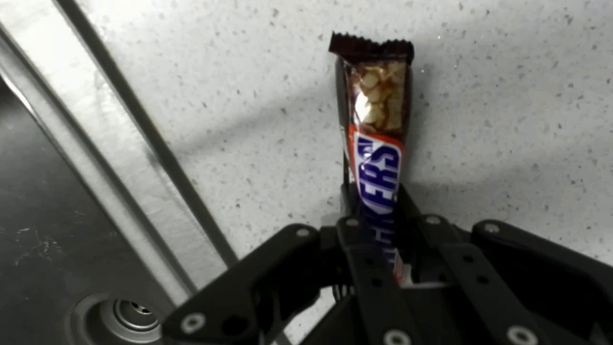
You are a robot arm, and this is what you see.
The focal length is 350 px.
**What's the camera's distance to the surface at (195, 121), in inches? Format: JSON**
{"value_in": 6.5}

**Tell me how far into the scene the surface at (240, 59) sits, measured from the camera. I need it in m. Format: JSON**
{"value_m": 0.154}

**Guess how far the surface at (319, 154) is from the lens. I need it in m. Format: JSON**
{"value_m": 0.170}

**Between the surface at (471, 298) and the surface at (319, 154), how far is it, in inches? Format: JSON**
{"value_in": 4.0}

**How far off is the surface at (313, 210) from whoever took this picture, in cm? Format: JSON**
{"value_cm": 18.0}

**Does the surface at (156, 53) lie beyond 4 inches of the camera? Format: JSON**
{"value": true}

